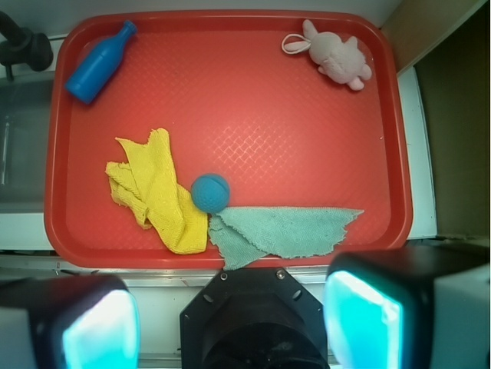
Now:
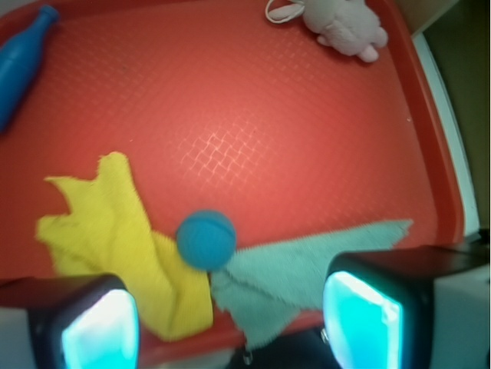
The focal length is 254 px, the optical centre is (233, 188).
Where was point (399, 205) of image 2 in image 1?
[358, 200]
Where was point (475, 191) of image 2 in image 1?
[436, 204]
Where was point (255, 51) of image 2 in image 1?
[269, 73]
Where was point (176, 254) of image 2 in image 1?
[189, 200]
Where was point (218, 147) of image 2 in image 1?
[230, 136]
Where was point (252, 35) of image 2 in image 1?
[268, 61]
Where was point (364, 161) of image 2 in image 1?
[336, 162]
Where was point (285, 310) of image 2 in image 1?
[255, 252]
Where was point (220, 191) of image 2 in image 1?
[226, 166]
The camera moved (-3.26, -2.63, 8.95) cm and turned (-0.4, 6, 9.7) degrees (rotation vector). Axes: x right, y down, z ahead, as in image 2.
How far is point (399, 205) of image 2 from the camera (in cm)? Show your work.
Same point in image 1: (358, 200)
Lens distortion: too large to triangulate
Depth ~ 22.3 cm
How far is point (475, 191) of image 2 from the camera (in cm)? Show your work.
Same point in image 1: (436, 204)
Lens distortion: too large to triangulate
Depth ~ 25.3 cm
